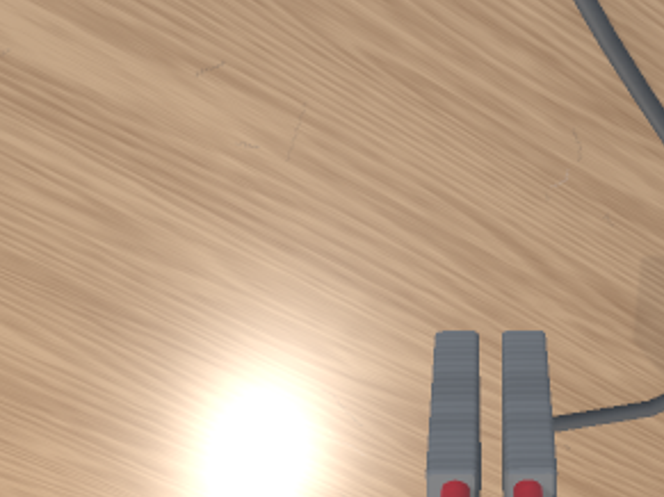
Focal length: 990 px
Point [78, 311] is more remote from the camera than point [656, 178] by 4.3 cm.
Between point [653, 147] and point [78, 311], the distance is 16.4 cm.
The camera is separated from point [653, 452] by 29.6 cm.
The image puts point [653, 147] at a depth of 24.3 cm.
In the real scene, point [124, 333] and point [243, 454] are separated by 5.5 cm, point to point.
